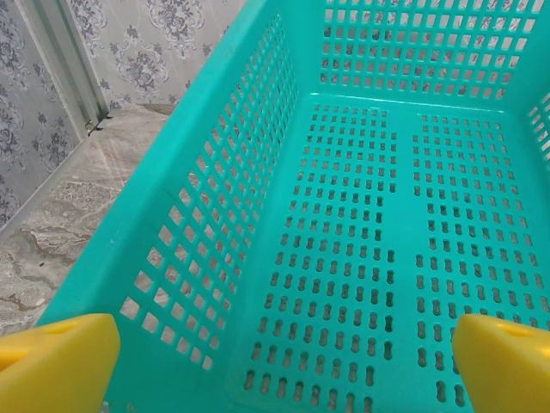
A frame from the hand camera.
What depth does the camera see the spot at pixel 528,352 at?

0.07 meters

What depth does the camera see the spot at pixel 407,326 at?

0.20 meters

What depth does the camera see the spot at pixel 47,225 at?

0.28 meters

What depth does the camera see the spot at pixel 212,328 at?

0.18 meters

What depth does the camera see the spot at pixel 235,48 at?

0.20 meters

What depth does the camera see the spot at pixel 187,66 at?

0.42 meters

